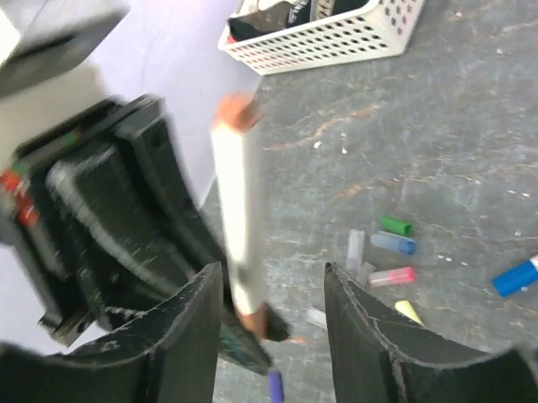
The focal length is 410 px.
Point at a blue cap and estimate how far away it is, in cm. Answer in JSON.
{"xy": [523, 275], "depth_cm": 28.6}
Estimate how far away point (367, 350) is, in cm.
7.4
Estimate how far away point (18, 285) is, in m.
0.567
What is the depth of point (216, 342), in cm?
11.8
